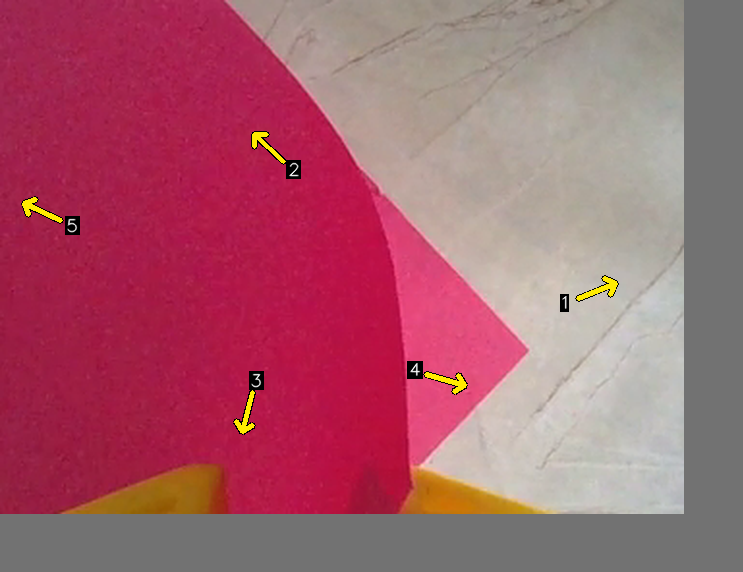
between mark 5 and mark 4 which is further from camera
Mark 4
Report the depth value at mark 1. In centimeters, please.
Approx. 14.4 centimetres
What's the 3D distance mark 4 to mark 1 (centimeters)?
Approx. 3.5 centimetres
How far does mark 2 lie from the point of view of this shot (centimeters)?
Approx. 12.5 centimetres
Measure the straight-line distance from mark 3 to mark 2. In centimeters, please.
Approx. 4.9 centimetres
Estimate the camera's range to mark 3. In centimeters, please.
Approx. 12.5 centimetres
